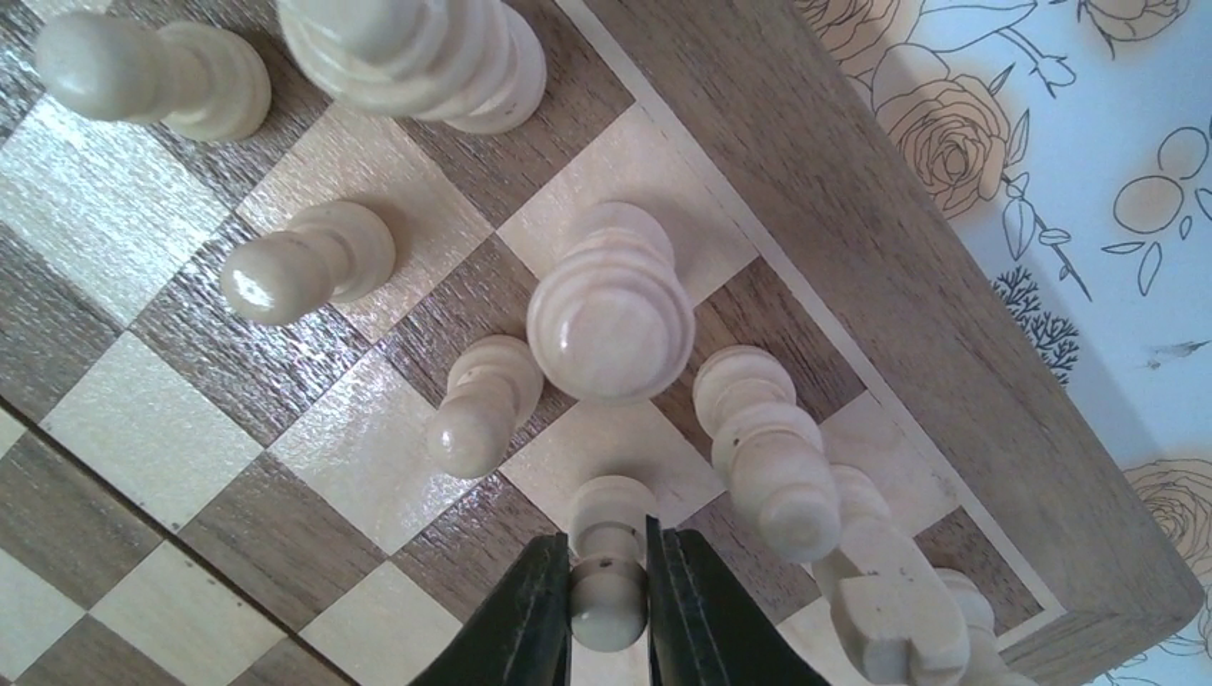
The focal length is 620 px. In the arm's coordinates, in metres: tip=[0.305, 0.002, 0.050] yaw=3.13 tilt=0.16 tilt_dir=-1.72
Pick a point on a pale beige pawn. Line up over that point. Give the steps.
Pale beige pawn: pixel (313, 265)
Where the gripper would land: (620, 566)
Gap right in the image ≈ -0.040 m
Gap up in the image ≈ 0.048 m
Image right, in the arm's axes = (cos(yaw), sin(yaw)) = (cos(3.13), sin(3.13)) = (-1.000, 0.012)
Image up, in the arm's axes = (-sin(yaw), cos(yaw)) = (-0.012, -1.000)
Move = gap right × image right + gap up × image up = -0.040 × (-1.000, 0.012) + 0.048 × (-0.012, -1.000) = (0.039, -0.048) m
Target = tip + move = (0.305, 0.002) + (0.039, -0.048) = (0.344, -0.046) m
Distance to move = √(0.039² + (-0.048)²) = 0.062 m
Lined up already (within 0.02 m)? 0.062 ≥ 0.02, so no
